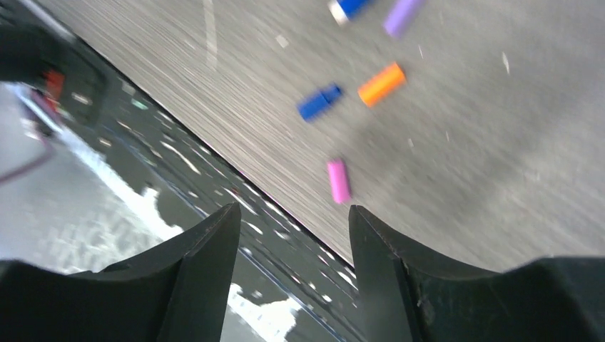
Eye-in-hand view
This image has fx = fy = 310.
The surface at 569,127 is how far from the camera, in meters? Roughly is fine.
0.17 meters
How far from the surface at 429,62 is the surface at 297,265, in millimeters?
191 millimeters
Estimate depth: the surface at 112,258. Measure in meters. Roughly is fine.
0.39 meters
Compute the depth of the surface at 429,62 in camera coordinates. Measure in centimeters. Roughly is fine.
20 centimeters
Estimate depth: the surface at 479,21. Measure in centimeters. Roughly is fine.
18 centimeters
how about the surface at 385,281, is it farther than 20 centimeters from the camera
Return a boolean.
False
